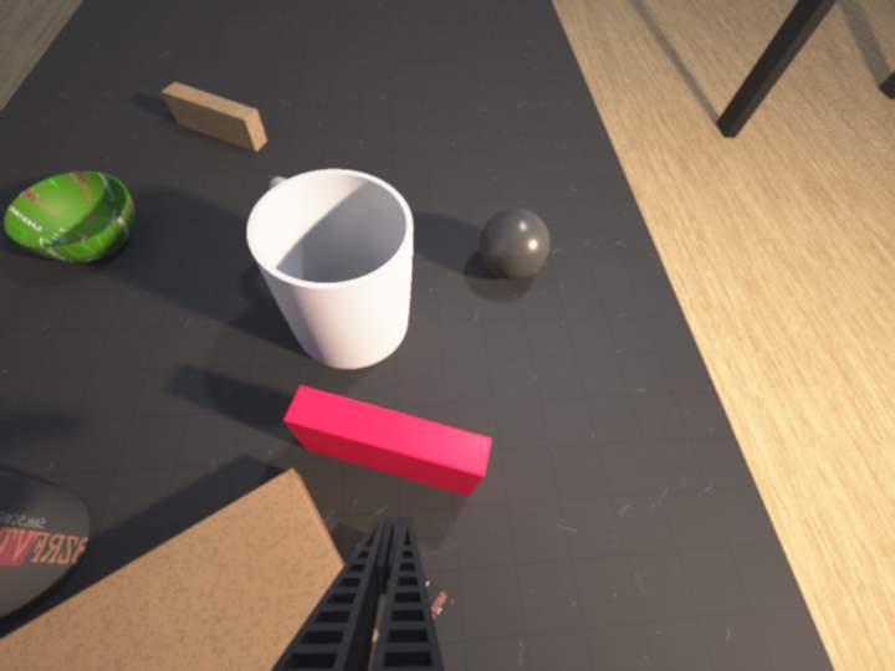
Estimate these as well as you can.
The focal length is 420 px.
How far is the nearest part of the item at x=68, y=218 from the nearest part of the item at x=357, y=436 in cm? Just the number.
21.0

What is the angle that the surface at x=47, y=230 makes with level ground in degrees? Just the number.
51

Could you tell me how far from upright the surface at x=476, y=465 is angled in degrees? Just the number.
89

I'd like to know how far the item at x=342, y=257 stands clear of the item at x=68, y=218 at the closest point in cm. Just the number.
11.8

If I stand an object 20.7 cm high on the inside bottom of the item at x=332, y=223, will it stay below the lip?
no

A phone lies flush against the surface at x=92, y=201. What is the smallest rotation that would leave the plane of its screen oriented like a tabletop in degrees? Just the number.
53

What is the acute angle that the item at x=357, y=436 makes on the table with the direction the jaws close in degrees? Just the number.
15

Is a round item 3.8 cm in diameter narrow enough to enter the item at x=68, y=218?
yes

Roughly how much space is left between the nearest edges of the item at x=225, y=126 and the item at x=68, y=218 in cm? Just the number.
11.0

